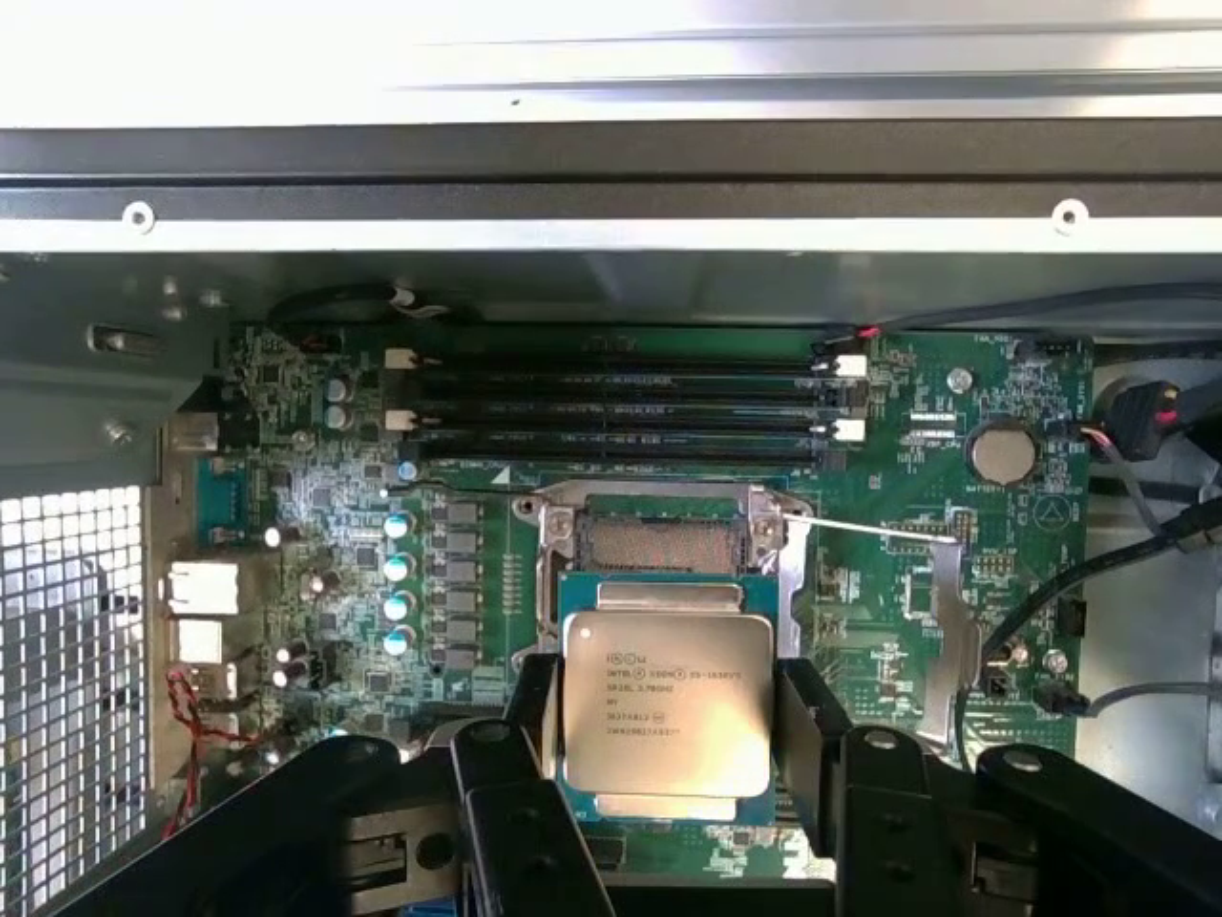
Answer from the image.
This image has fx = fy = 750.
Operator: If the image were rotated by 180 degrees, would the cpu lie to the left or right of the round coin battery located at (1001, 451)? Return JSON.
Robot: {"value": "right"}
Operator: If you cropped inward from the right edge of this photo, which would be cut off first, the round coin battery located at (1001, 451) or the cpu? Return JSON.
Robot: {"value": "the round coin battery"}
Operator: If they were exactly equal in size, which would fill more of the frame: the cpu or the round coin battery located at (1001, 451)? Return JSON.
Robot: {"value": "the cpu"}
